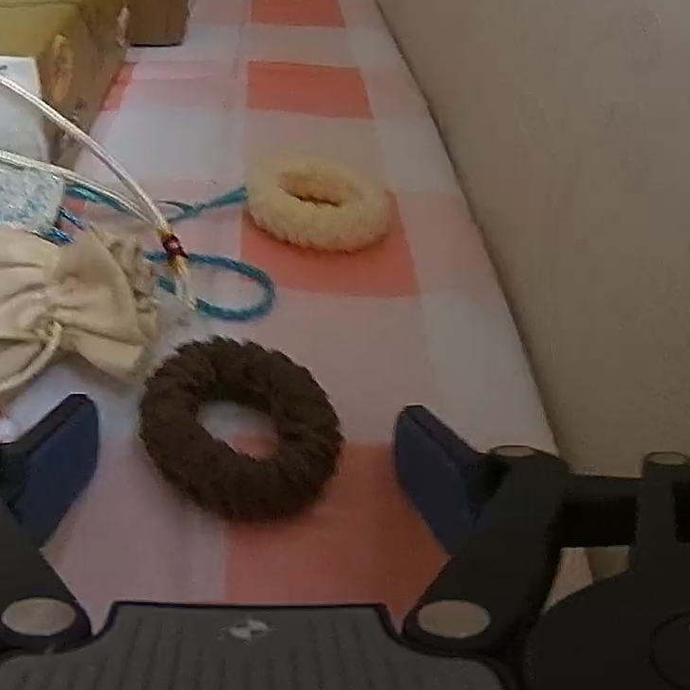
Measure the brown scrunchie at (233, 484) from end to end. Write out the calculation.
Real size ≈ 4.6 cm
Edges: (154, 372), (324, 485)
Size in the image = √((324 - 154)² + (485 - 372)²) = 204 px
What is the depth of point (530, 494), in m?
0.082
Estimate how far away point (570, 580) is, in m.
0.131
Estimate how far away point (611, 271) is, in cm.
16.0
